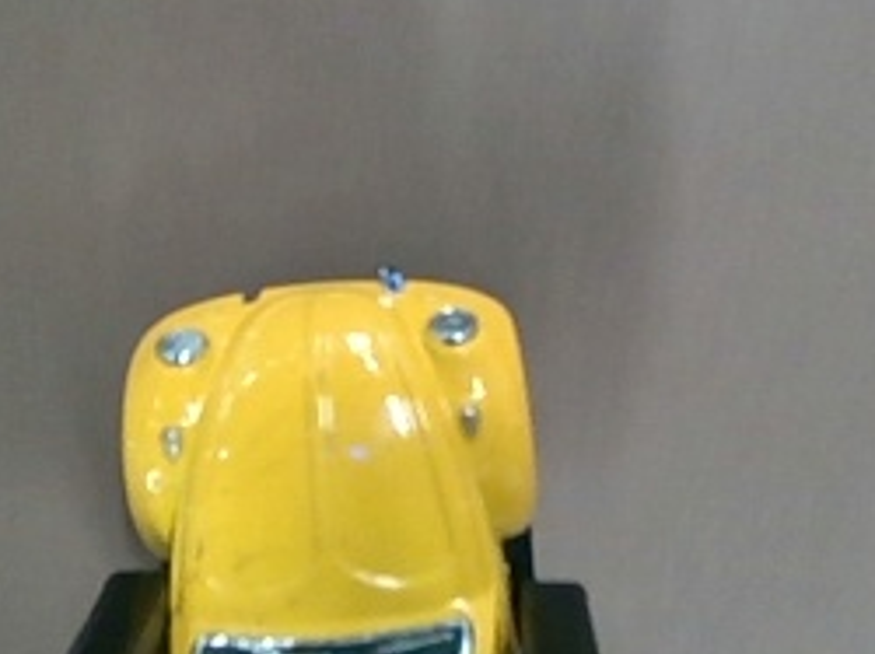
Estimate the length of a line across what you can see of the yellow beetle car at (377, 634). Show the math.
Actual span ≈ 3.6 cm
Edges: (173, 634), (512, 634)
Span in the image = 512 - 173 = 339 px
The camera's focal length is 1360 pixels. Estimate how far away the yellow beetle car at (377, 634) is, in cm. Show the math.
Depth = focal length × actual span / span in the image = 1360 × 3.6 / 339 = 14.4 cm
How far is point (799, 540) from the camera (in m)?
0.178
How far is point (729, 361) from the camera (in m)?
0.177
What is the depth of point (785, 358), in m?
0.177
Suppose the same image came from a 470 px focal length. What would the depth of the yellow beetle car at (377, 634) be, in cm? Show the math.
Depth = focal length × actual span / span in the image = 470 × 3.6 / 339 = 5.0 cm
